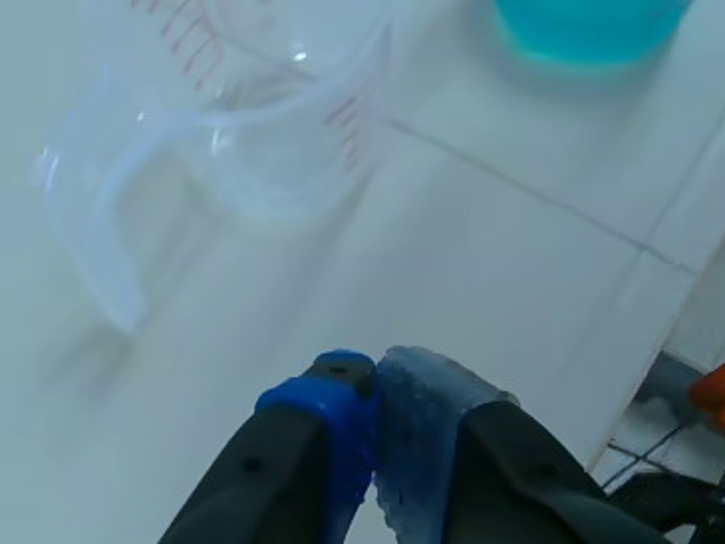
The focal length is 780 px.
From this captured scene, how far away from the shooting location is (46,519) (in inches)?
9.61

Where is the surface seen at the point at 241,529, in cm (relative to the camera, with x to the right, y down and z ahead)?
(-1.2, 2.6, 7.7)

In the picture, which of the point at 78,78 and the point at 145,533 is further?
the point at 78,78

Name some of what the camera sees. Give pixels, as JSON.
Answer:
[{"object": "empty beaker", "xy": [245, 64]}]

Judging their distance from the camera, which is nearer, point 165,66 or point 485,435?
point 485,435

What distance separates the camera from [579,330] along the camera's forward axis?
262 millimetres

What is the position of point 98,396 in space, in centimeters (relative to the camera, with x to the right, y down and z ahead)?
(-9.1, 4.3, 26.2)

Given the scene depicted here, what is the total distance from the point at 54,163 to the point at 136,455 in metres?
0.12

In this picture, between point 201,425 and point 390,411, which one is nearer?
point 390,411

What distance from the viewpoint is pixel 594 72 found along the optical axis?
0.30m

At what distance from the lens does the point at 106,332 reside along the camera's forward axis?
272mm

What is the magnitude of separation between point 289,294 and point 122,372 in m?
0.06

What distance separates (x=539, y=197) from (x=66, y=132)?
0.595 feet

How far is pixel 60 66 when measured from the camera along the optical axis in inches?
12.64

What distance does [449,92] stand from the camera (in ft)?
1.00

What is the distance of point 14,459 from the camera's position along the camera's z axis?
0.25 meters

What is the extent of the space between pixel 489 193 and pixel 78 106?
0.539ft

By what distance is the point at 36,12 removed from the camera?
33.3 centimetres
